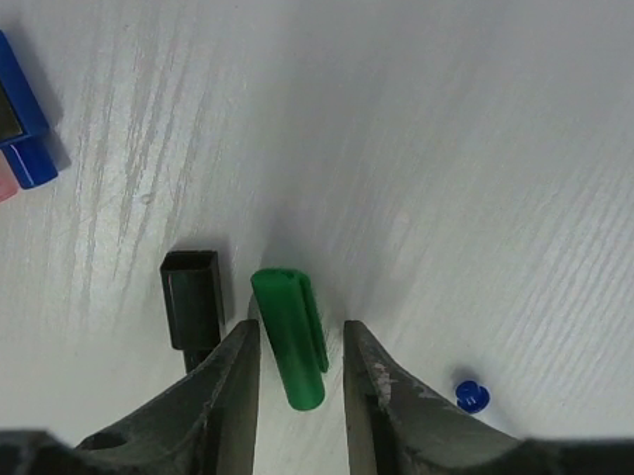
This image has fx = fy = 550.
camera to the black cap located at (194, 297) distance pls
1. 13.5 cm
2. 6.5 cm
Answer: 1
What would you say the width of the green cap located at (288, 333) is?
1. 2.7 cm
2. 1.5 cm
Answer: 2
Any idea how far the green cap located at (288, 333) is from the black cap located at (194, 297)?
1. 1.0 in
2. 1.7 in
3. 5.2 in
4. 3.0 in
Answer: 1
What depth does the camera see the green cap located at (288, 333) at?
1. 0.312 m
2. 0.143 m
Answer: 2
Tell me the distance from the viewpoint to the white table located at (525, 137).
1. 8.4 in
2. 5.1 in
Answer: 2
